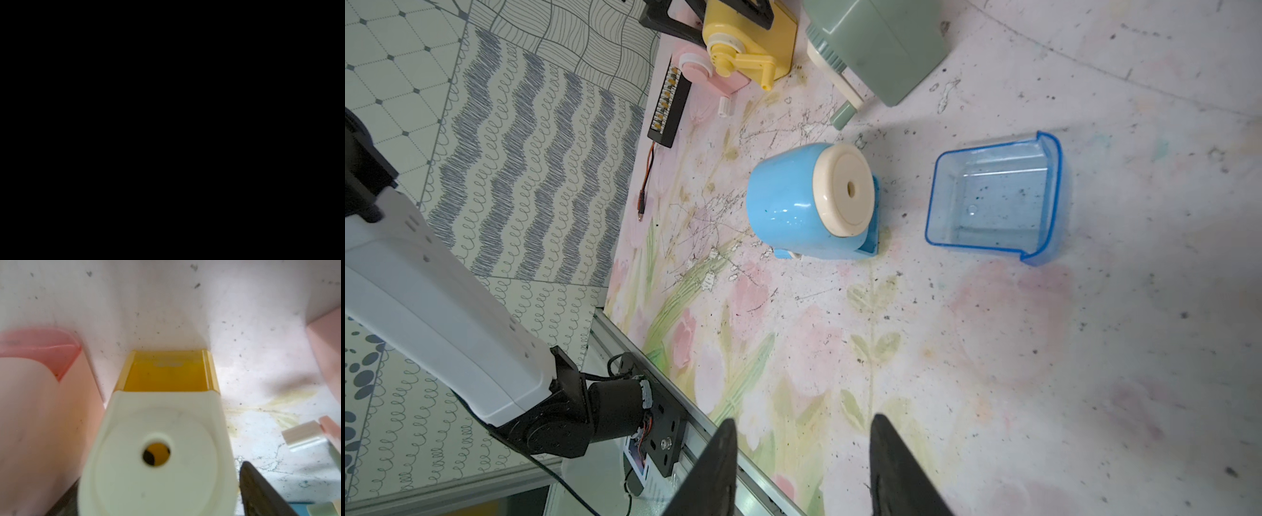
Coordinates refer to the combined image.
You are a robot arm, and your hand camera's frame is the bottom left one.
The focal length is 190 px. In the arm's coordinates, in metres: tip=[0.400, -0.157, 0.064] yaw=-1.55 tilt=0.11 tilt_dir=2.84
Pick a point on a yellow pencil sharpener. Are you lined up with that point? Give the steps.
Yellow pencil sharpener: pixel (158, 459)
Going straight down, the gripper lands at: (173, 403)
Offset right in the picture ≈ -0.003 m
Offset up in the picture ≈ 0.035 m (measured parallel to the ground, though from here the point appears below the landing spot)
Picture right, in the arm's axes = (cos(yaw), sin(yaw)) = (cos(-1.55), sin(-1.55)) = (0.021, -1.000)
Picture up, in the arm's axes = (-sin(yaw), cos(yaw)) = (1.000, 0.021)
Move = offset right × picture right + offset up × picture up = -0.003 × (0.021, -1.000) + 0.035 × (1.000, 0.021) = (0.035, 0.004) m
Goal = tip + move = (0.400, -0.157) + (0.035, 0.004) = (0.435, -0.153) m
Distance to move = √(0.035² + 0.004²) = 0.035 m
Lined up (within 0.02 m)? 0.035 ≥ 0.02, so no
